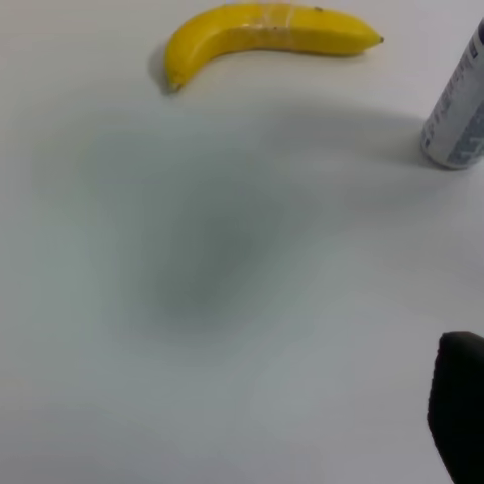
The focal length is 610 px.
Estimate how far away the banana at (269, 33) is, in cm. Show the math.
Physical size ≈ 15.7 cm
Endpoints: (166, 54), (355, 17)
Size in the image = sqrt((355 - 166)^2 + (54 - 17)^2) = 193 px
Distance from the camera = focal length * physical size / size in the image = 610 * 15.7 / 193 = 49.6 cm
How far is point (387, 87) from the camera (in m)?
0.496
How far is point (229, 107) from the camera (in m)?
0.477
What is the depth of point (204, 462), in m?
0.335
